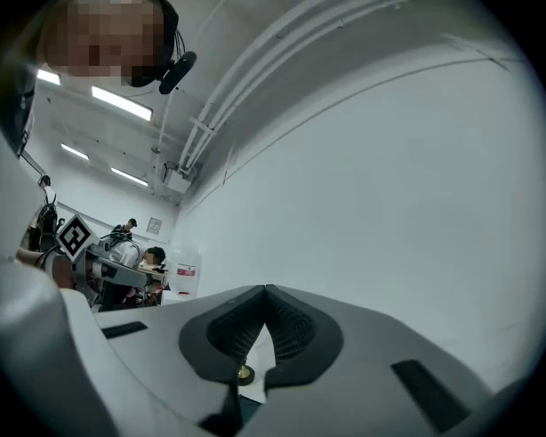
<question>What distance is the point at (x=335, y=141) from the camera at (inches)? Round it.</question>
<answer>about 23 inches</answer>
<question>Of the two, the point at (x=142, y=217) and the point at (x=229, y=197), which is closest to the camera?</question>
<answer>the point at (x=229, y=197)</answer>
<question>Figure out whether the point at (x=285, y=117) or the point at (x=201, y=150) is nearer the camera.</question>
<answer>the point at (x=285, y=117)</answer>
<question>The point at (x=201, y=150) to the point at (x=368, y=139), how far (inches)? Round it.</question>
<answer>about 90 inches</answer>
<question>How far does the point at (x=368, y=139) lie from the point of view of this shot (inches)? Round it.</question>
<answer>about 18 inches</answer>
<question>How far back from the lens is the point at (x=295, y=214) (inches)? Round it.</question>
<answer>about 24 inches</answer>
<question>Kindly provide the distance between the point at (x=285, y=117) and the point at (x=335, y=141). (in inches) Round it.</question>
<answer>about 28 inches</answer>
